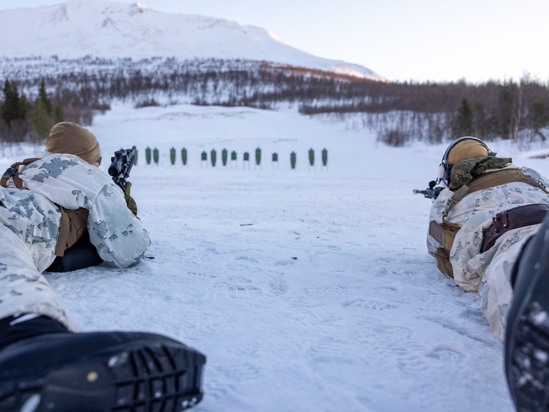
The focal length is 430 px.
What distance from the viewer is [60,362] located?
0.96 m

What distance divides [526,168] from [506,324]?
72.2 inches

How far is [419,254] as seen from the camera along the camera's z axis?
3367mm

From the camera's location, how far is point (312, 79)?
69072mm

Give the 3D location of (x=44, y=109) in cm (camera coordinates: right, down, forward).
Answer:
(-1445, -608, 2660)

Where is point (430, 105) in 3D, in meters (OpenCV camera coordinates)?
(15.34, -9.90, 42.76)

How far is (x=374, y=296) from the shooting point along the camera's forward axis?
2.34m

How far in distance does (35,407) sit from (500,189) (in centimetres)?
238

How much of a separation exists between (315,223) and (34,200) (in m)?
3.20

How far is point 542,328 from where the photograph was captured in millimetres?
1003

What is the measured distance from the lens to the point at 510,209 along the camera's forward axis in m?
2.10

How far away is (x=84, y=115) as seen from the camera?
34.4 meters

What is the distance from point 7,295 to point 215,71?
77.1 m

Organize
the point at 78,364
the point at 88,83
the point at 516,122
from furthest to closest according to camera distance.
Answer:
1. the point at 88,83
2. the point at 516,122
3. the point at 78,364

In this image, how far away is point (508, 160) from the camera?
262cm

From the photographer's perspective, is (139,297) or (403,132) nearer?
(139,297)

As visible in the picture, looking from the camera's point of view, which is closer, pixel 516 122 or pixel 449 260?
pixel 449 260

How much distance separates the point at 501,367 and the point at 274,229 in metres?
2.94

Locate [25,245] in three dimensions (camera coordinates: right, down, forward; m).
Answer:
(-1.14, 0.18, 1.94)

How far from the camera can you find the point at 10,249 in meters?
1.69

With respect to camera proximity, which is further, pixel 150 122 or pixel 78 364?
pixel 150 122

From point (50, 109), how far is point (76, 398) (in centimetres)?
3394

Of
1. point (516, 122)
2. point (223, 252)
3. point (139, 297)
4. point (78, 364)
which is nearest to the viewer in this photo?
point (78, 364)
